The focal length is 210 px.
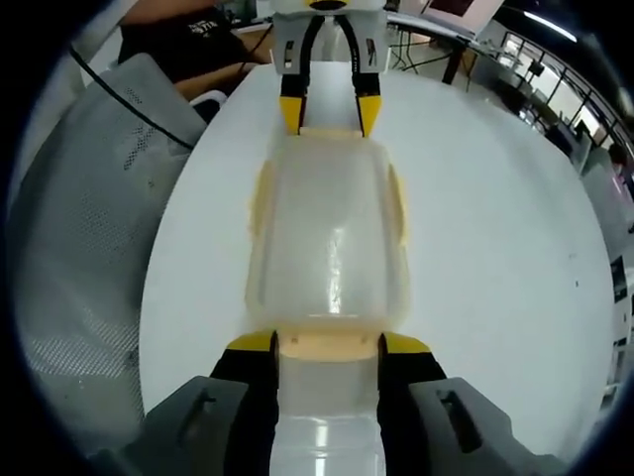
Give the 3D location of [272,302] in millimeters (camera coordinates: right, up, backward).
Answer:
(-35, -40, -132)

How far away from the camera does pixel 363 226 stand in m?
0.16

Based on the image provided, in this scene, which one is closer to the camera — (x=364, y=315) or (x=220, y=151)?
(x=364, y=315)

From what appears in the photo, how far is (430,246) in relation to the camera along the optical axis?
6.29 inches

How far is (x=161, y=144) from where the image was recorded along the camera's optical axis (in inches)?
6.79

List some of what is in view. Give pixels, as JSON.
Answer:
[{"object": "dark shirt", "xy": [188, 45]}]

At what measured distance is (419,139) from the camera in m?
0.22

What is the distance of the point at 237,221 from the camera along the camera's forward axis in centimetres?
16.4

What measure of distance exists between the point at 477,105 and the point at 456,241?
42.1 centimetres

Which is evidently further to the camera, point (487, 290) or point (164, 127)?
point (164, 127)

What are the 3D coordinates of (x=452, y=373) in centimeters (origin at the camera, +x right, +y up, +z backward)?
(9.9, -10.2, -11.7)

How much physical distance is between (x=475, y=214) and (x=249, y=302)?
8.87 inches

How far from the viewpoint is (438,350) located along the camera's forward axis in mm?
126

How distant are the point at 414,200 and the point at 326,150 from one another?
0.10 metres

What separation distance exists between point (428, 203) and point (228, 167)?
0.657 ft

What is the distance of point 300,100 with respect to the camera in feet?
0.51

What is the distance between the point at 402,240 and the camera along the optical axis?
0.16 meters

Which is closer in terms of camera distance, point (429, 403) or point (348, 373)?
point (429, 403)
